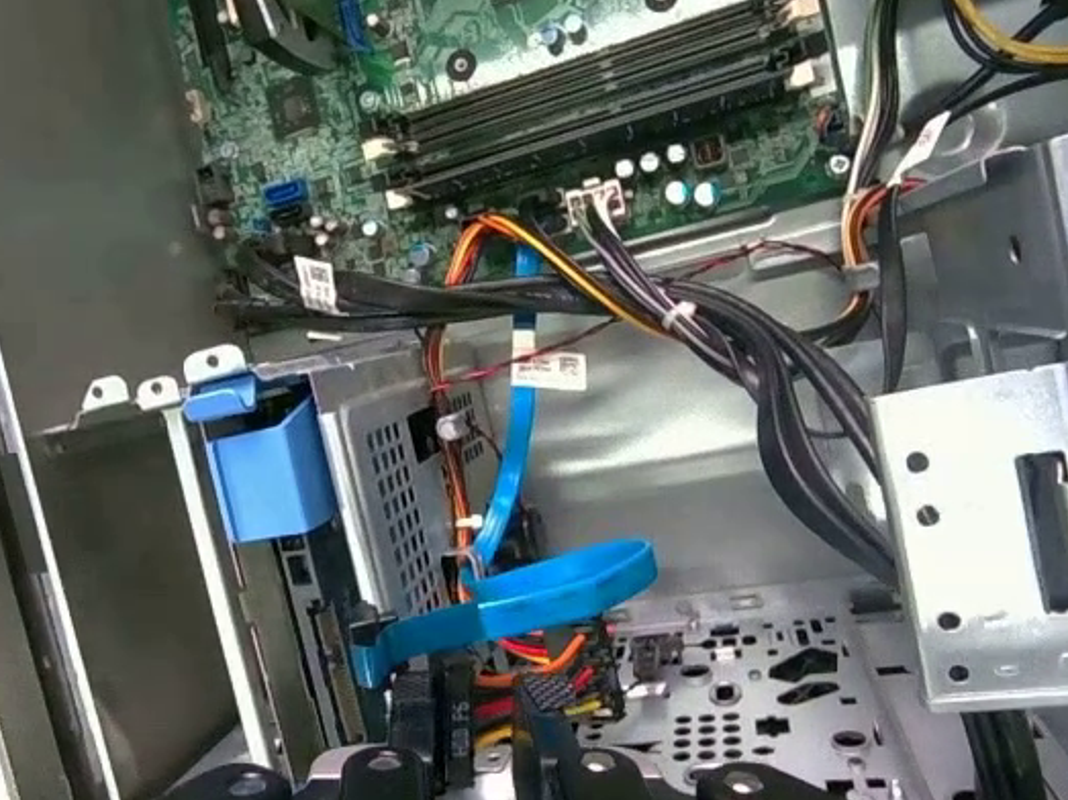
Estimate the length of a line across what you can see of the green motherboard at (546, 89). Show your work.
Actual size ≈ 25.3 cm
Endpoints: (188, 89), (838, 89)
Size in pixels = 838 - 188 = 650 px
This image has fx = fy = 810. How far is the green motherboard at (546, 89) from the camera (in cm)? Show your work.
Distance = focal length · actual size / size in pixels = 810 · 25.3 / 650 = 31.5 cm
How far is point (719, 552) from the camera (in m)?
0.318
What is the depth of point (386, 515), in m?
0.223
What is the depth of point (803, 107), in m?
0.272
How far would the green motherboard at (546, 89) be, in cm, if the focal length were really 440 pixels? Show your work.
Distance = focal length · actual size / size in pixels = 440 · 25.3 / 650 = 17.1 cm
